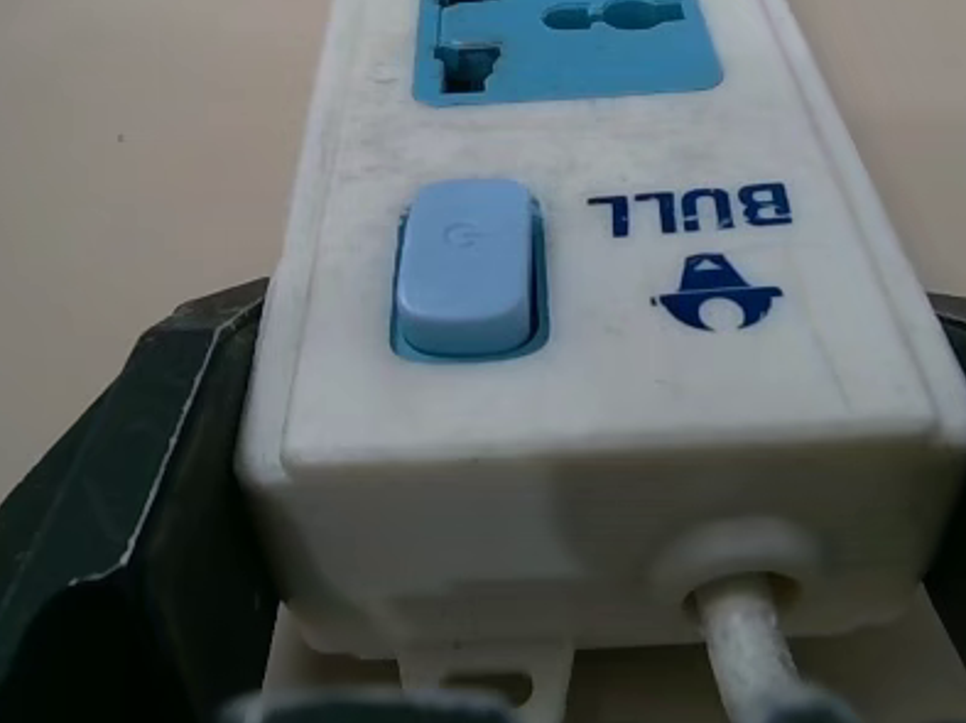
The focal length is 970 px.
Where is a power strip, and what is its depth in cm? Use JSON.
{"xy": [601, 359], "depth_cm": 7.5}
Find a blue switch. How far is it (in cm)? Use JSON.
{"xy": [464, 261], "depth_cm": 7.9}
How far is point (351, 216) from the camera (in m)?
0.088
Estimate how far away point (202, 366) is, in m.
0.075
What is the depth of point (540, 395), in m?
0.073
